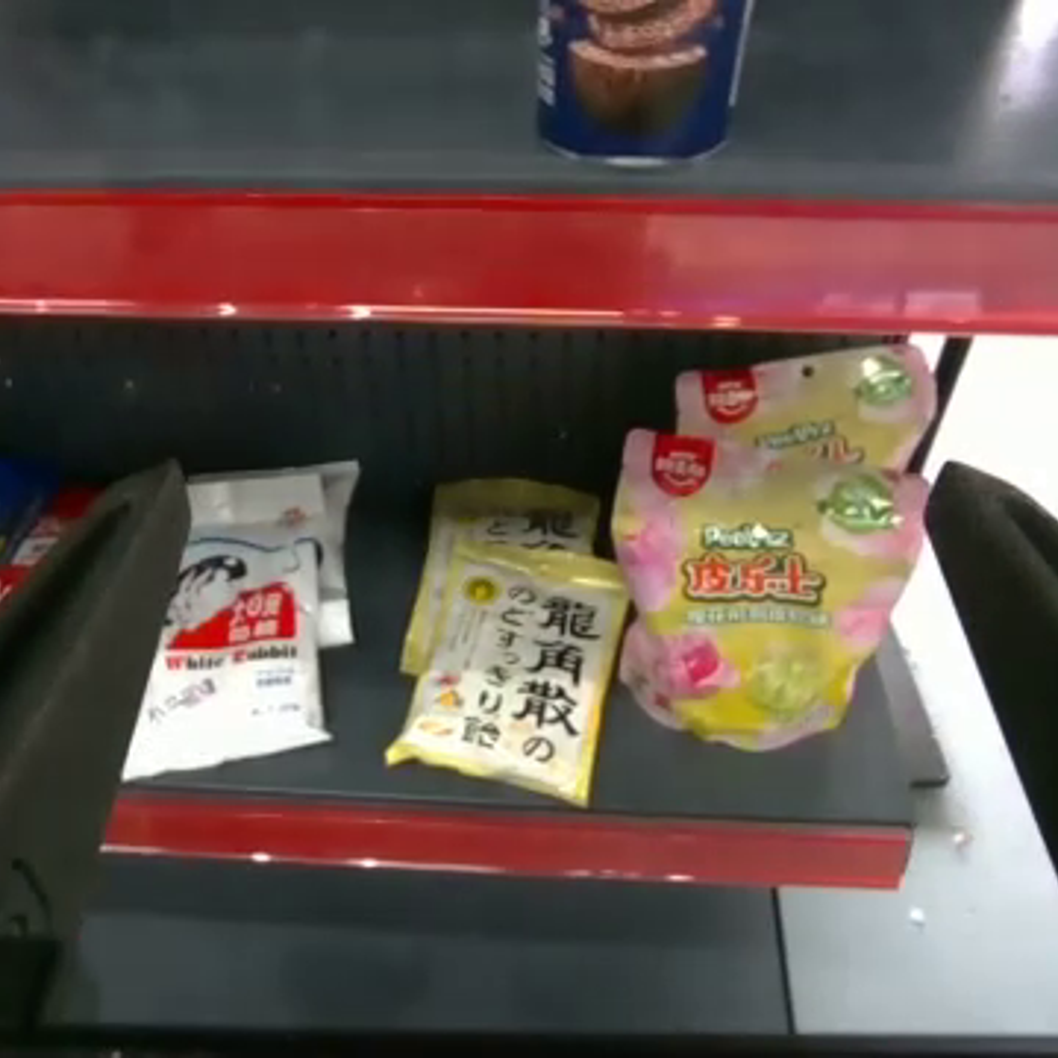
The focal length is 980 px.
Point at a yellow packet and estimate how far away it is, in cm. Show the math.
Position in the image: (518, 677)
Edges: (434, 647), (606, 685)
Size in the image = sqrt((606 - 434)^2 + (685 - 647)^2) = 176 px
Physical size ≈ 12.0 cm
Depth = focal length * physical size / size in the image = 980 * 12.0 / 176 = 66.8 cm
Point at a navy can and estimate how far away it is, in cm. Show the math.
Position in the image: (642, 57)
Edges: (539, 82), (739, 82)
Size in the image = 739 - 539 = 200 px
Physical size ≈ 6.4 cm
Depth = focal length * physical size / size in the image = 980 * 6.4 / 200 = 31.4 cm
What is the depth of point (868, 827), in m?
0.608
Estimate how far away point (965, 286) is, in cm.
31.5
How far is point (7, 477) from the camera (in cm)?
79.3
